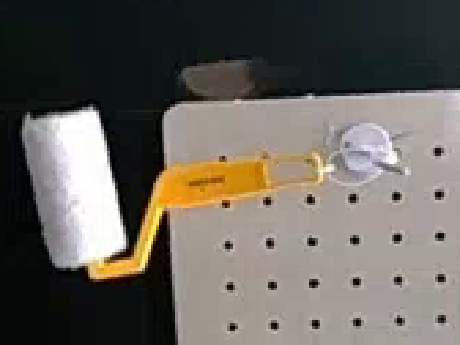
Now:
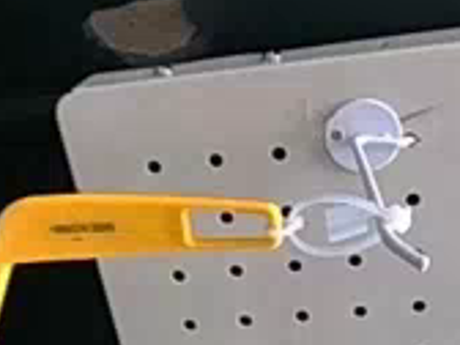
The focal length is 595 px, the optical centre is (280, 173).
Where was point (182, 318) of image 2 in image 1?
[224, 281]
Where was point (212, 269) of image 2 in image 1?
[252, 241]
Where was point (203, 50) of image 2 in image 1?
[260, 93]
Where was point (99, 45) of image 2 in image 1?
[186, 88]
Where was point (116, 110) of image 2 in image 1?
[203, 120]
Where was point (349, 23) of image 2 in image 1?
[356, 85]
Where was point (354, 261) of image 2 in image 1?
[354, 242]
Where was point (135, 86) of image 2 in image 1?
[216, 106]
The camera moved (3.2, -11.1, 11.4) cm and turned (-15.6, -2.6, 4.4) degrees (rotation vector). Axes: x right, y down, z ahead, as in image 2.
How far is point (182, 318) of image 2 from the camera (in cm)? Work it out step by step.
Same point in image 1: (224, 281)
Lens distortion: small
With the camera's turn undone = (224, 281) rotated by (15.6, 2.6, -4.4) degrees = (254, 121)
Parallax in y = 121 - 318 = -197 px
Pixels from centre = 121 - 173 = -52 px
Depth = (focal length * move down - pixels from centre * move ahead) / parallax = (595 * (-11.1) - (-52) * 11.4) / (-197) = (-6604.5 - (-592.8)) / (-197) = -6011.7 / (-197) = 30.5 cm
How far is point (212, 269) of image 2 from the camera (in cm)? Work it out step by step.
Same point in image 1: (252, 241)
Lens distortion: small
With the camera's turn undone = (252, 241) rotated by (15.6, 2.6, -4.4) degrees = (278, 79)
Parallax in y = 79 - 269 = -190 px
Pixels from centre = 79 - 173 = -94 px
Depth = (focal length * move down - pixels from centre * move ahead) / parallax = (595 * (-11.1) - (-94) * 11.4) / (-190) = (-6604.5 - (-1071.6)) / (-190) = -5532.9 / (-190) = 29.1 cm
